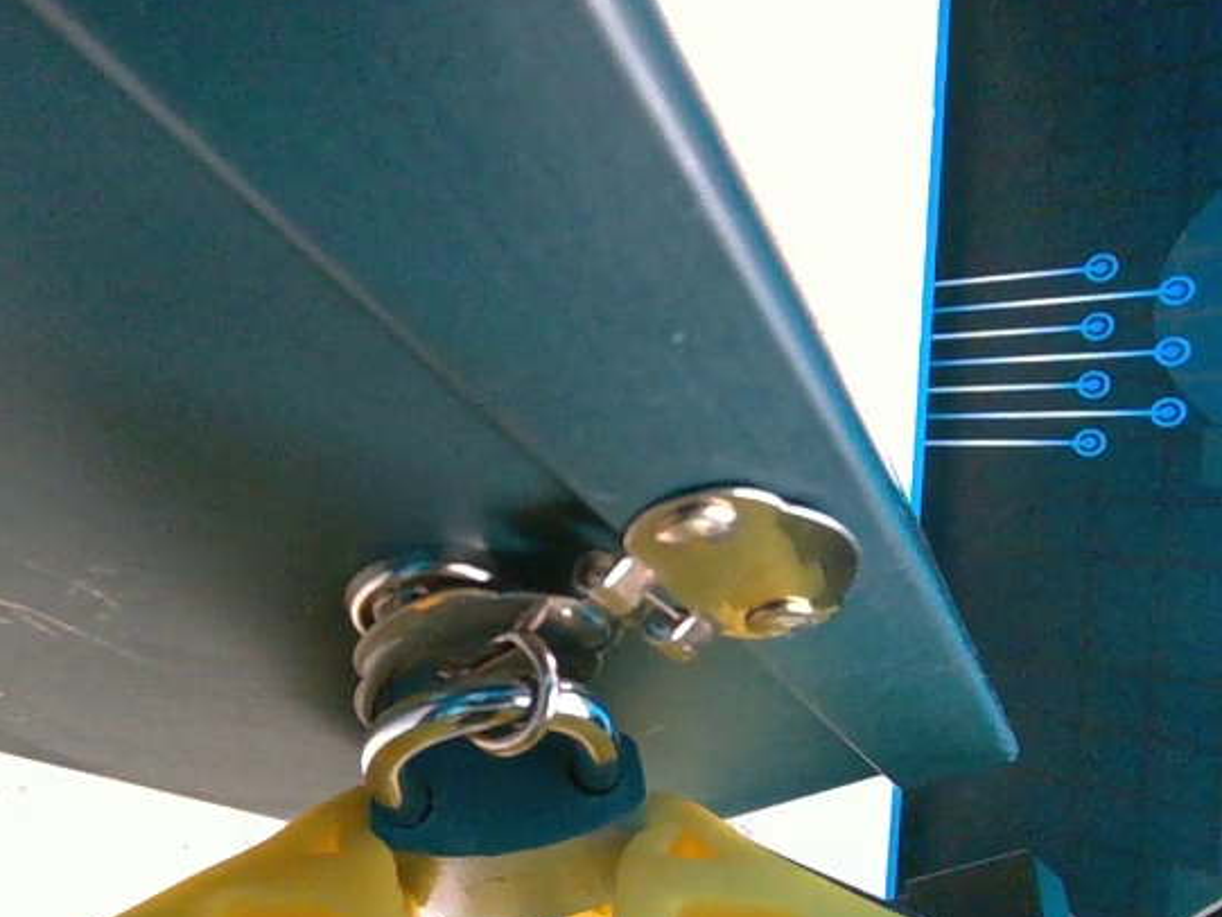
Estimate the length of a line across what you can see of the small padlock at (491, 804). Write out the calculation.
Real size ≈ 2.4 cm
Edge pixels: (374, 821), (643, 783)
Size in the image = √((643 - 374)² + (821 - 783)²) = 272 px
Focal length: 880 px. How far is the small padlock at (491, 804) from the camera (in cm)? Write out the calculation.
Distance from the camera = focal length × real size / size in the image = 880 × 2.4 / 272 = 7.8 cm
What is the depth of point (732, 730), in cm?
10.2
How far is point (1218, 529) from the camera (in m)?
0.51
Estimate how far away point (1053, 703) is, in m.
0.56
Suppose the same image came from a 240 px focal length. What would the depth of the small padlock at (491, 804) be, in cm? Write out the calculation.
Distance from the camera = focal length × real size / size in the image = 240 × 2.4 / 272 = 2.1 cm
